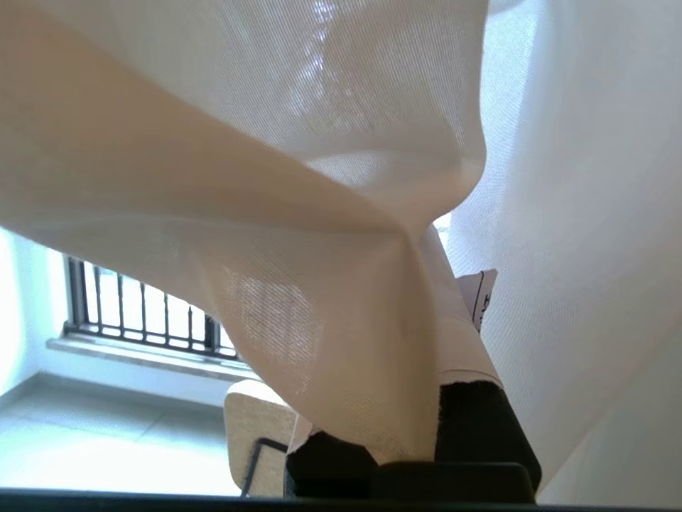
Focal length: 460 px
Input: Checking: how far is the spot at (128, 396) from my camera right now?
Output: 2373mm
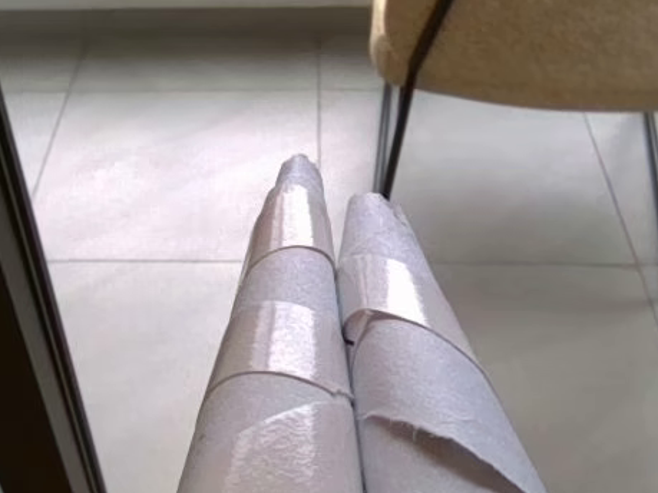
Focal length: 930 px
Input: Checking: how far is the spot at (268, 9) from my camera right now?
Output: 2382mm
